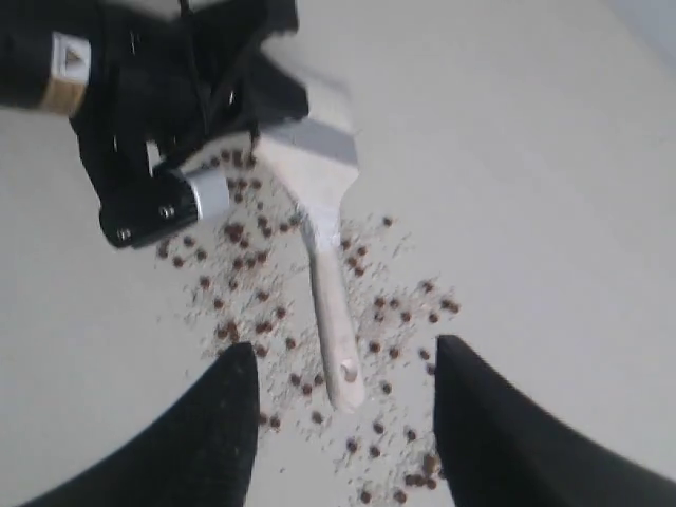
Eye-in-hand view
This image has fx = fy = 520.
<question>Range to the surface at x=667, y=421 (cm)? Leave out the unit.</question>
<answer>42.6</answer>
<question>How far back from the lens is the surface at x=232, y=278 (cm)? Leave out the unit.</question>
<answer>44.1</answer>
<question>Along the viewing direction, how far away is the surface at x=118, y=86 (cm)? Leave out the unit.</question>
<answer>26.7</answer>
